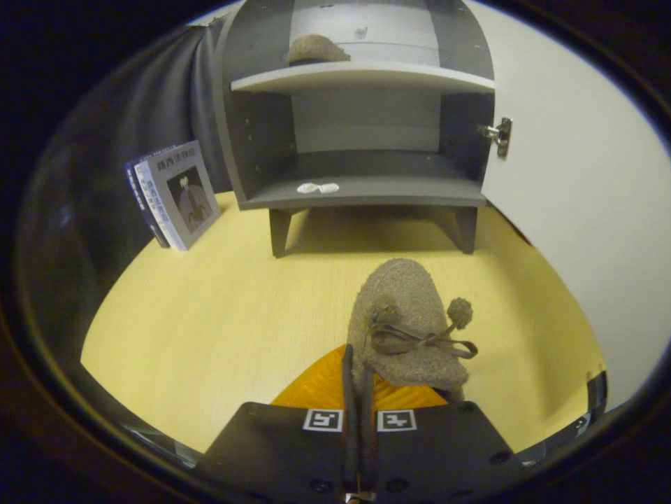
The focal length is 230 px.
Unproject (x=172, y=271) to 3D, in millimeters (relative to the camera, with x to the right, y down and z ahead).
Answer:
(-342, 40, 387)

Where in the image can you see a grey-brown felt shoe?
[409,315]

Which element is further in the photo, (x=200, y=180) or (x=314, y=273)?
(x=200, y=180)

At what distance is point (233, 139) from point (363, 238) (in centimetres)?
28.5

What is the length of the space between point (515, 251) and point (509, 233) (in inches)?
2.87

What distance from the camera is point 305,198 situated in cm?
29.1

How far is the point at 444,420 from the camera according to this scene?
51 mm

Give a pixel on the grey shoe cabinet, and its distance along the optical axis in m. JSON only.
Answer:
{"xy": [258, 133], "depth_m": 0.293}

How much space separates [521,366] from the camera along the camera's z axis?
0.17 meters

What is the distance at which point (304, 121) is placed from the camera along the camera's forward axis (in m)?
0.47

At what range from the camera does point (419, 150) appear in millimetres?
497

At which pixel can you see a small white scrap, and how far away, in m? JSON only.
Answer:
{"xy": [313, 187], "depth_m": 0.315}

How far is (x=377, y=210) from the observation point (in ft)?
1.63

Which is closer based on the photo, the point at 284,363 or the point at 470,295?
the point at 284,363

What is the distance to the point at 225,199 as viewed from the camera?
0.66m

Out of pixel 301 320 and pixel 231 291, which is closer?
pixel 301 320

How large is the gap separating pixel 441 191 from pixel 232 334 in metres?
0.36

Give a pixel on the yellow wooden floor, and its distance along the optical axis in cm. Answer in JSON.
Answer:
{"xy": [210, 322], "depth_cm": 28.0}

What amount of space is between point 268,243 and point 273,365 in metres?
0.27

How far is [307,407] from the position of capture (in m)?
0.07

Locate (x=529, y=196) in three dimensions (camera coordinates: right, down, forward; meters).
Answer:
(0.196, -0.070, 0.167)
